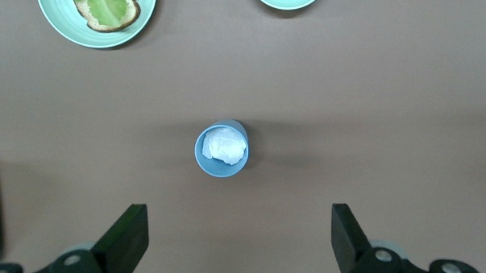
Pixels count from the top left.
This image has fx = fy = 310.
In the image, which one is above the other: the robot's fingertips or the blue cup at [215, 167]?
the blue cup at [215, 167]
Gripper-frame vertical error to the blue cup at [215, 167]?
8.2 centimeters down
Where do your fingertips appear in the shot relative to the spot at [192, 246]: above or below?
above
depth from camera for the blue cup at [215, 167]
approx. 48.6 centimeters
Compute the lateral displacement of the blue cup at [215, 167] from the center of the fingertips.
6.0 centimeters left
